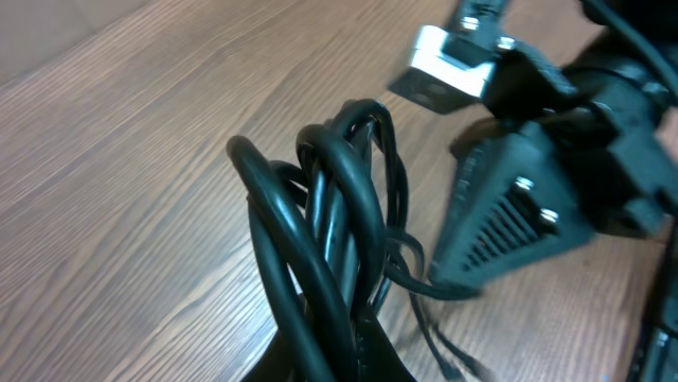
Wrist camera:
**Question:** Is the spot at pixel [304, 225] further away from the camera than the spot at pixel [129, 305]?
**Answer:** No

**Question:** Who's closer to the camera, the spot at pixel [198, 302] or the spot at pixel [497, 210]?
**Answer:** The spot at pixel [497, 210]

**Question:** Can you tell me which is farther away, the spot at pixel [49, 138] or the spot at pixel [75, 323]?
**Answer:** The spot at pixel [49, 138]

**Question:** How much distance separates the camera from the spot at pixel [92, 206]? No need to be exact. Don't use digits.
**Answer:** Thirty-six centimetres

**Question:** How far is the spot at pixel [49, 138] away from the spot at pixel [129, 305]? No need to be exact. Don't use digits.
**Answer:** Twenty-three centimetres

**Question:** I'd like to know the distance between the spot at pixel [304, 225] and the spot at pixel [75, 323]. No need to be exact. Don't use digits.
**Answer:** Thirty-five centimetres

